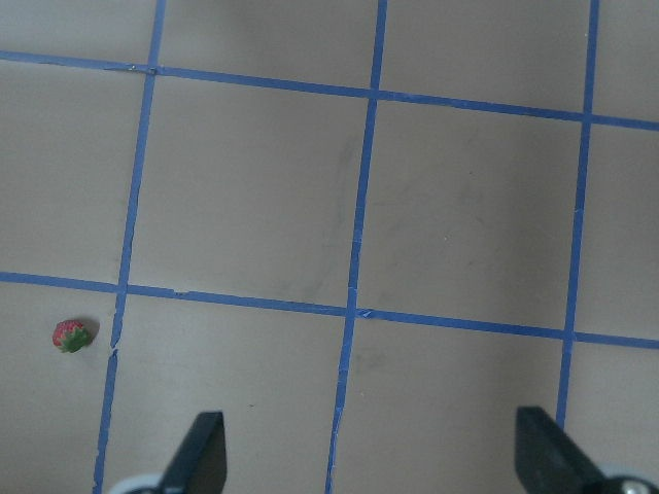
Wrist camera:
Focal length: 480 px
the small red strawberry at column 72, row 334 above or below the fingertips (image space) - above
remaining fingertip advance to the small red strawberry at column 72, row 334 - 31 cm
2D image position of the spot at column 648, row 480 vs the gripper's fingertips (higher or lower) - lower
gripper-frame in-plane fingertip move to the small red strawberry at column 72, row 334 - 27 cm left, 6 cm down
